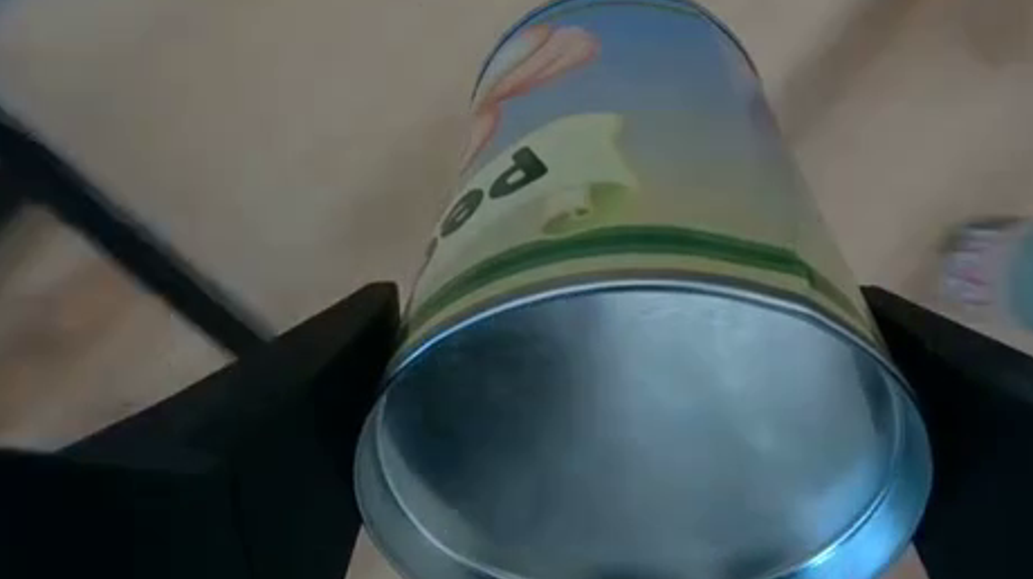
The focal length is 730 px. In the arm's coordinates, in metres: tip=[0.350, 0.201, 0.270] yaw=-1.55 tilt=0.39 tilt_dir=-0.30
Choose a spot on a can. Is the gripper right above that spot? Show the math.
Can: at (634, 355)
Going straight down, the gripper lands at: (637, 329)
Error right in the picture ≈ -0.004 m
Error up in the picture ≈ 0.000 m
Picture right, in the arm's axes = (cos(yaw), sin(yaw)) = (cos(-1.55), sin(-1.55)) = (0.021, -1.000)
Picture up, in the arm's axes = (-sin(yaw), cos(yaw)) = (1.000, 0.021)
Move = error right × picture right + error up × picture up = -0.004 × (0.021, -1.000) + 0.000 × (1.000, 0.021) = (0.000, 0.004) m
New position = tip + move = (0.350, 0.201) + (0.000, 0.004) = (0.350, 0.205) m
Distance to move = √(0.000² + 0.004²) = 0.004 m
Lined up (within 0.02 m)? 0.004 < 0.02, so yes
